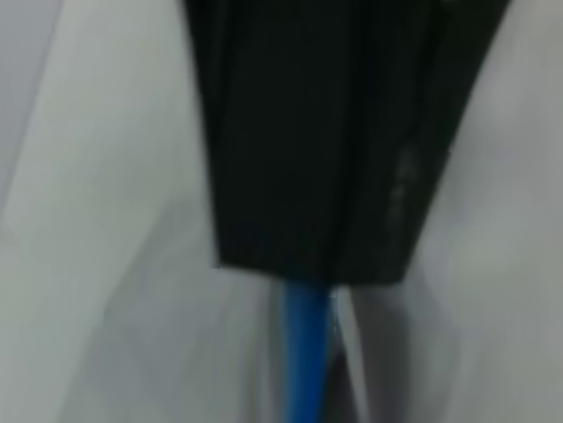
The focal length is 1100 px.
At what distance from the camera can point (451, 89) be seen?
161mm

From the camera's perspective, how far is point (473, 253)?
0.397m

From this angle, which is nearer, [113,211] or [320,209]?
[320,209]

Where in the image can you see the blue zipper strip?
[302,363]

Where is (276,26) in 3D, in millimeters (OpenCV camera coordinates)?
(-1, -26, 157)

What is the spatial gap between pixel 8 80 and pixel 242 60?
1.392ft

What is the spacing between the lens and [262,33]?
0.157 metres

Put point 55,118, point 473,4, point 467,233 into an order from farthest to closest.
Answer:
point 55,118
point 467,233
point 473,4

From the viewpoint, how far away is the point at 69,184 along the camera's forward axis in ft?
1.727

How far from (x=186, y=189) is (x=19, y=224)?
0.120 meters

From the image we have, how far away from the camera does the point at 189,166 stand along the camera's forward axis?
1.532ft

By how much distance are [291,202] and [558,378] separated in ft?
0.724

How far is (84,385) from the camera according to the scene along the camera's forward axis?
464 mm

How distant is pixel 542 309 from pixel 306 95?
0.236 meters

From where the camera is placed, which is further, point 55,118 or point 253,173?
point 55,118

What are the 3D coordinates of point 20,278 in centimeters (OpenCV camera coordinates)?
(-12.5, 3.2, 52.4)

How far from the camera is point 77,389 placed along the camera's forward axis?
467 millimetres

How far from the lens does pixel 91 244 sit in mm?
497
